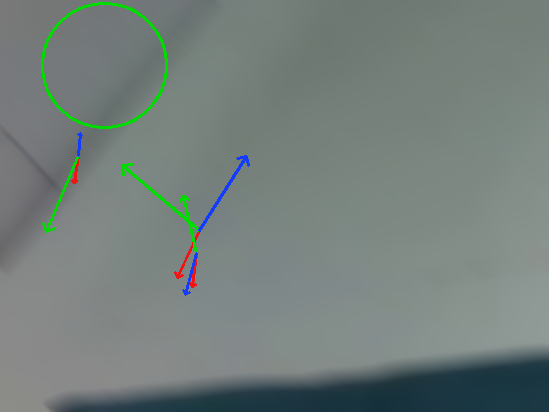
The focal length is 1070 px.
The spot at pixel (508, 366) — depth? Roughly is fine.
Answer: 45 cm
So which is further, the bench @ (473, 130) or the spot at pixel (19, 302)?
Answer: the spot at pixel (19, 302)
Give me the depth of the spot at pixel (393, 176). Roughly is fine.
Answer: 64 cm
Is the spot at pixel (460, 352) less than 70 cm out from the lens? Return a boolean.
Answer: true
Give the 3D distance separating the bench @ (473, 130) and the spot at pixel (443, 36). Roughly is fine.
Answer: 15 cm
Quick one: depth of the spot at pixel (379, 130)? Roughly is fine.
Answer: 70 cm
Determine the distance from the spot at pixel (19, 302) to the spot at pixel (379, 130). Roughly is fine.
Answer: 37 cm
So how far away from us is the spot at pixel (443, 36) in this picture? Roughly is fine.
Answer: 75 cm
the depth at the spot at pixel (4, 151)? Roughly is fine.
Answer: 104 cm
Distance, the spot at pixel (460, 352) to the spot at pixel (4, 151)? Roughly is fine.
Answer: 67 cm
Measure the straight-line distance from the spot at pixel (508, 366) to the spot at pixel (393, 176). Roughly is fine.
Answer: 21 cm
